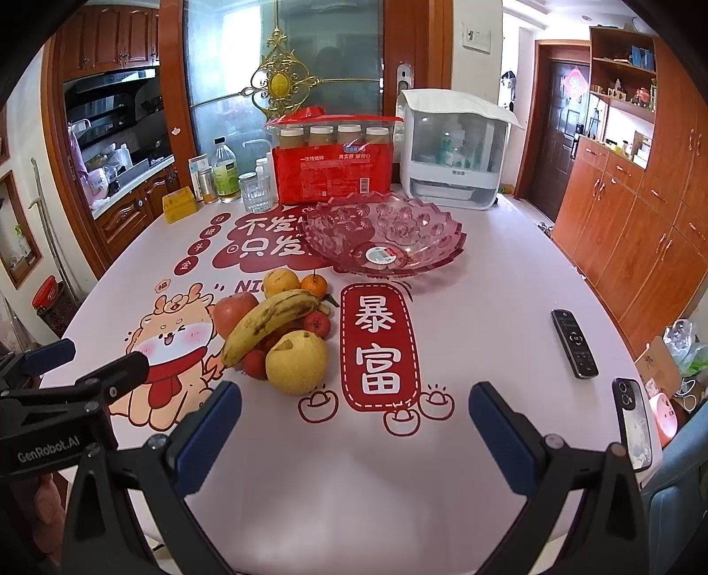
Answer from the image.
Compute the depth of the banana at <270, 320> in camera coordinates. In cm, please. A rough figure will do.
Roughly 30 cm
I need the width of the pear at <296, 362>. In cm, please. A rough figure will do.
Roughly 7 cm
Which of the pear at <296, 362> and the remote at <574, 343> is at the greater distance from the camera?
The remote
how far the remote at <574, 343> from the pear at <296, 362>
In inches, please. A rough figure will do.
Roughly 15 in
